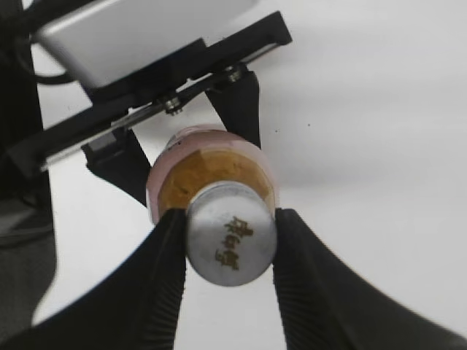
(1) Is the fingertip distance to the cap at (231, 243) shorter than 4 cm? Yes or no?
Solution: Yes.
